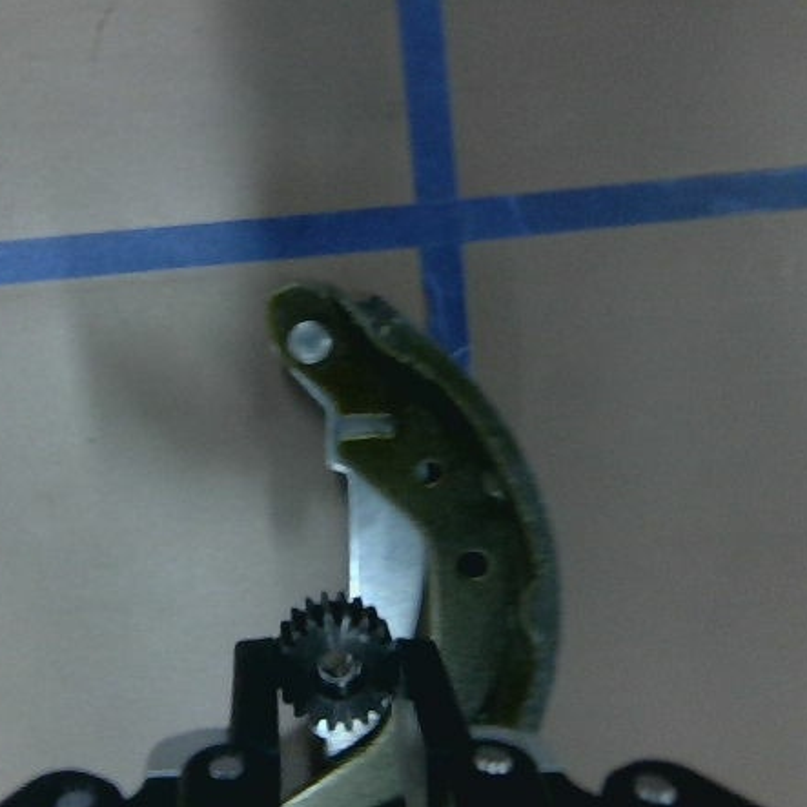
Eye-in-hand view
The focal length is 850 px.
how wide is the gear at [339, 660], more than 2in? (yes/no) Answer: No.
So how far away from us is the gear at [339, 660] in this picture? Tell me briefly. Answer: Seen from the camera, the gear at [339, 660] lies at a depth of 15.2cm.
